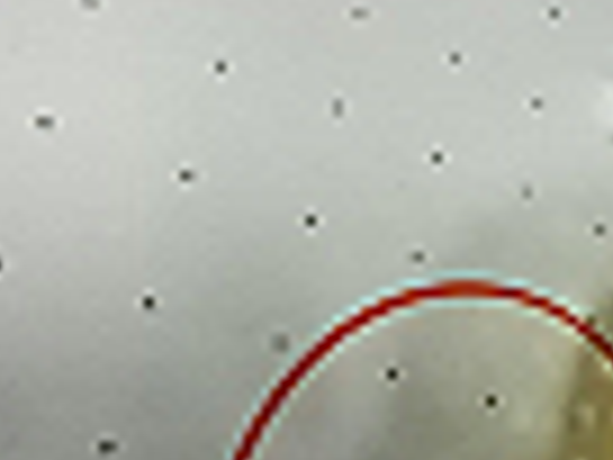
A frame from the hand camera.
point (256, 139) depth: 17.1 cm
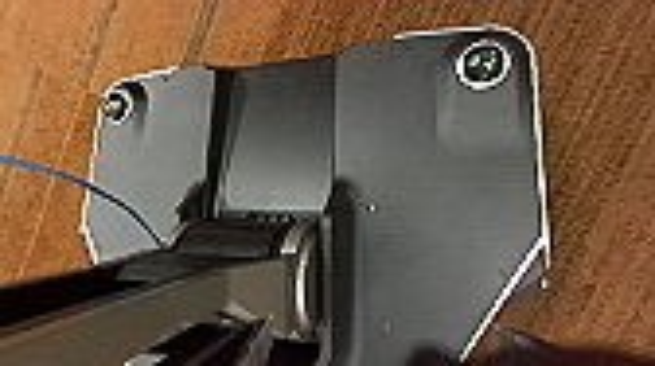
point (181, 72) depth: 54.2 cm
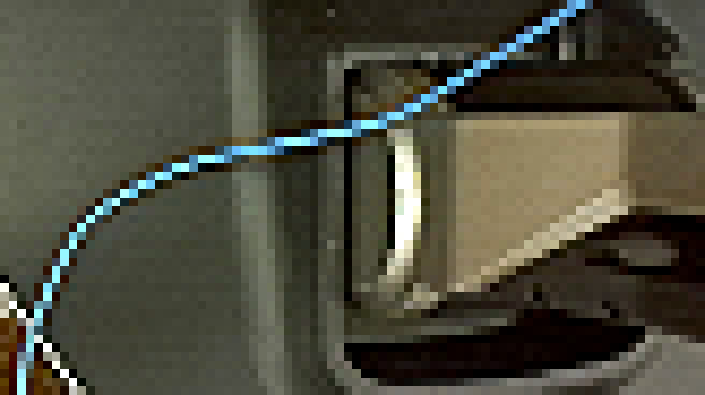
point (227, 304) depth: 39.1 cm
